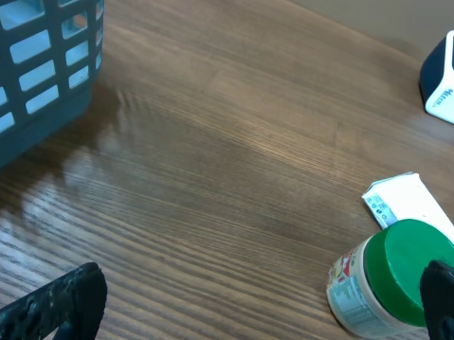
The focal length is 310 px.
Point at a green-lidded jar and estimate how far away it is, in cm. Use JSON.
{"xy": [374, 274], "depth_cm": 19.4}
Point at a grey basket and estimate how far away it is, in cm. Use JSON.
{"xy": [31, 38], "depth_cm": 17.5}
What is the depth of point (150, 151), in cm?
27.9
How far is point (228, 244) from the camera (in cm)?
25.1
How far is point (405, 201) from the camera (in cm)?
30.4
